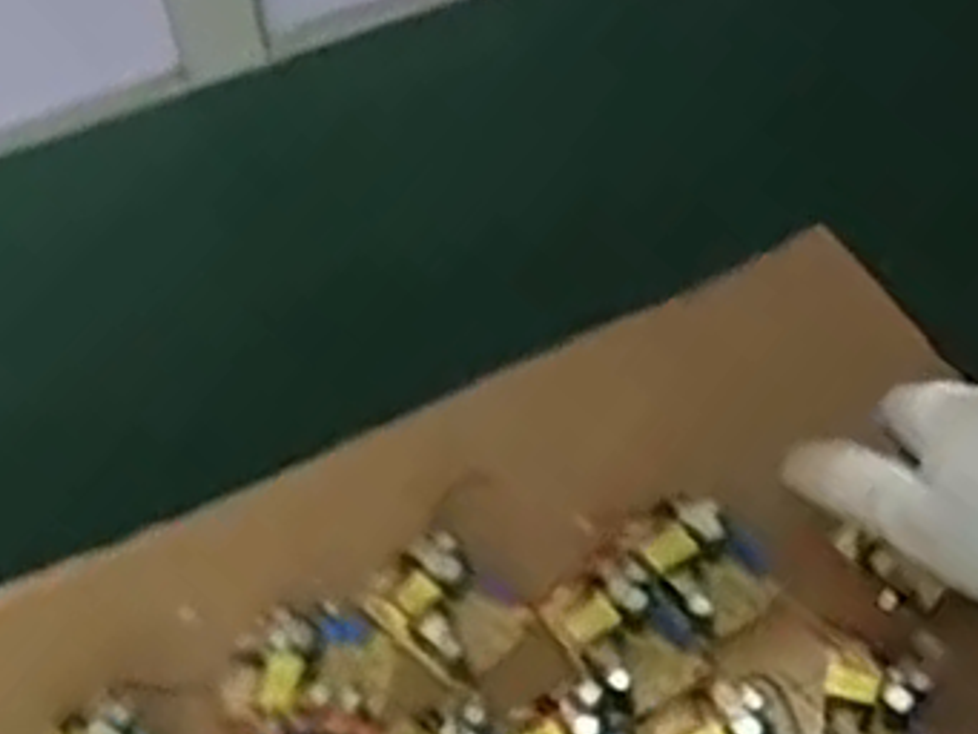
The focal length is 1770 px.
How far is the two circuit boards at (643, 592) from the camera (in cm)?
58.5
